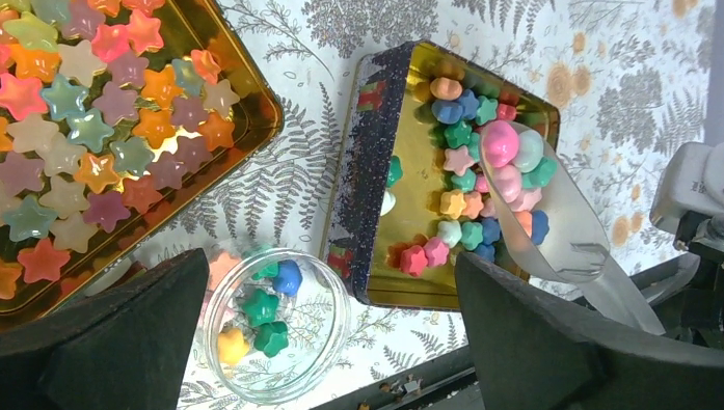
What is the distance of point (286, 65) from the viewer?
28.5 cm

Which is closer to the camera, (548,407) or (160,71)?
(548,407)

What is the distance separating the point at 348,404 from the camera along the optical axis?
36.7 cm

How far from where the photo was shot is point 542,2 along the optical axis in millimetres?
430

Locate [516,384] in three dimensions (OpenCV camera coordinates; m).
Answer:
(0.034, 0.040, 0.101)

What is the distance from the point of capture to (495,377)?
0.114 meters

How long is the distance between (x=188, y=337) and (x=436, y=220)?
27.3 cm

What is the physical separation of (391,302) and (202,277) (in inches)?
7.24

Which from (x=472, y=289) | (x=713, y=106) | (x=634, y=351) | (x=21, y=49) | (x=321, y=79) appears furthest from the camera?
(x=713, y=106)

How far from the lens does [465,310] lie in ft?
0.458

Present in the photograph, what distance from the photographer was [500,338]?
11.0cm

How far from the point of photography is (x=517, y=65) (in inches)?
16.48

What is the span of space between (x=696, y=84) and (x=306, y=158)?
2.052ft

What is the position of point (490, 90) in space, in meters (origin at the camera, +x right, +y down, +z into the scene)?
(0.099, -0.088, 0.352)

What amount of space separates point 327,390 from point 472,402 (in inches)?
6.77

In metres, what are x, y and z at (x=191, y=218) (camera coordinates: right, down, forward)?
(-0.101, 0.008, 0.259)

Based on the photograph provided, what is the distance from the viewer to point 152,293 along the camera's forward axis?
0.337 feet

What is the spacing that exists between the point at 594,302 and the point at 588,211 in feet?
0.210

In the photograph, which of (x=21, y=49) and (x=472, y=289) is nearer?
(x=472, y=289)

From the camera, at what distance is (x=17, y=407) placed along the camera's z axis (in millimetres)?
58

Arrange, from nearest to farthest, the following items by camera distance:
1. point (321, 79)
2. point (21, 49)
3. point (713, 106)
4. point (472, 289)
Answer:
point (472, 289), point (21, 49), point (321, 79), point (713, 106)

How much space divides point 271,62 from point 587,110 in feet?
1.210
